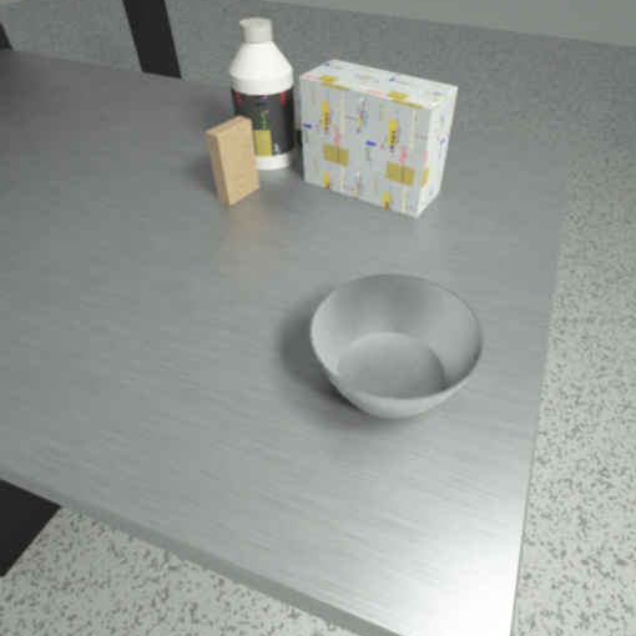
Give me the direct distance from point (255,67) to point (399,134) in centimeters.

16.3

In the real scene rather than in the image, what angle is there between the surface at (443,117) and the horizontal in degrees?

90

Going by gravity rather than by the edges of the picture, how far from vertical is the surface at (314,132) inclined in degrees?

0

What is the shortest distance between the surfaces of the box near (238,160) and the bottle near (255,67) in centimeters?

3.3

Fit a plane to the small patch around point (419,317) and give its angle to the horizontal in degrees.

66

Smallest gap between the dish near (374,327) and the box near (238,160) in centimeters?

20.4

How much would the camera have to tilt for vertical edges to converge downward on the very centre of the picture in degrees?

45

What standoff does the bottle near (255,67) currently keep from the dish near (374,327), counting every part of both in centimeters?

25.6

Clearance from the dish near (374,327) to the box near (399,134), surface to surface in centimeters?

14.6

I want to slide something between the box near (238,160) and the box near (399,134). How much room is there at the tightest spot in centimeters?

4.9

